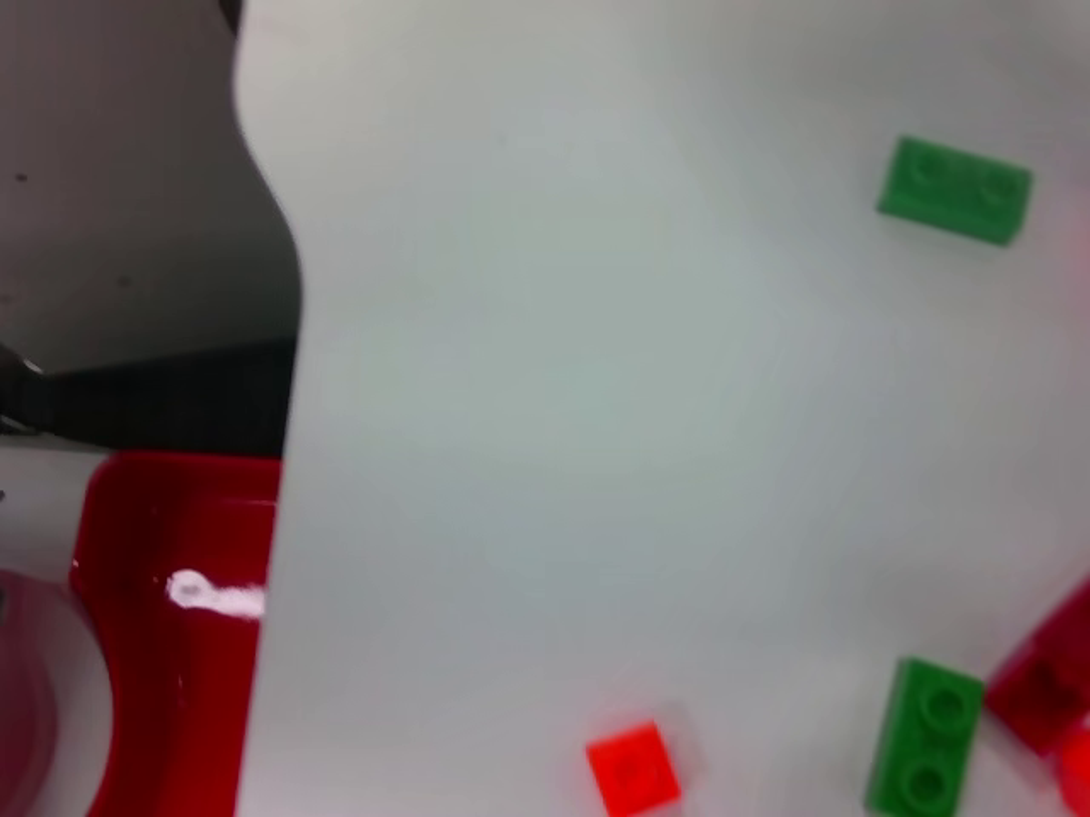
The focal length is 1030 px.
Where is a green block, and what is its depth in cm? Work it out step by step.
Pixel: (947, 188)
Opposite edges: (890, 172), (1026, 210)
Apparent size = sqrt((1026 - 890)^2 + (210 - 172)^2) = 141 px
Actual size ≈ 3.1 cm
Distance from the camera = focal length * actual size / apparent size = 1030 * 3.1 / 141 = 22.6 cm
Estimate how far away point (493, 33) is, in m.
0.264
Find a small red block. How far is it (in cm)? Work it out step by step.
Pixel: (631, 765)
Opposite edges: (597, 784), (668, 759)
Apparent size = sqrt((668 - 597)^2 + (784 - 759)^2) = 75 px
Actual size ≈ 1.5 cm
Distance from the camera = focal length * actual size / apparent size = 1030 * 1.5 / 75 = 20.6 cm
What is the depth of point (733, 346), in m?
0.239
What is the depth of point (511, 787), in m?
0.215
